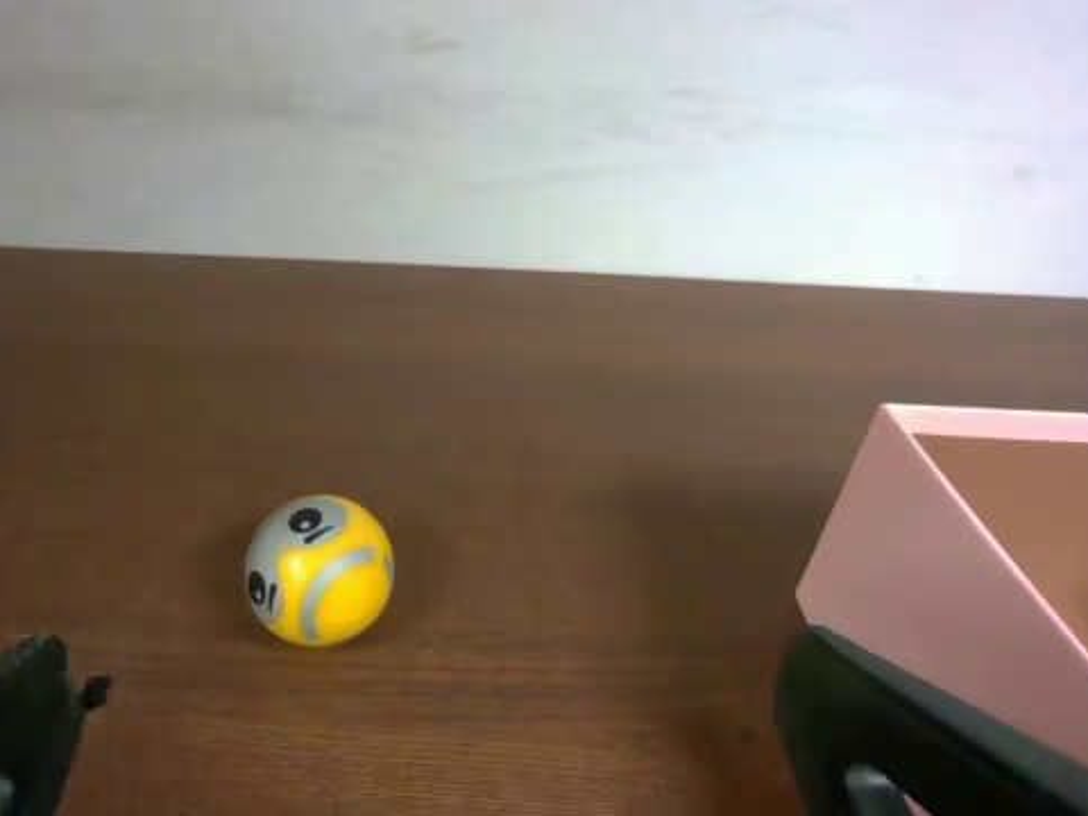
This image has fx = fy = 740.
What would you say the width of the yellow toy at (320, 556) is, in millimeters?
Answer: It measures about 57 millimeters.
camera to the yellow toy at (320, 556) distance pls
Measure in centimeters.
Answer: Looks like 27 centimeters.
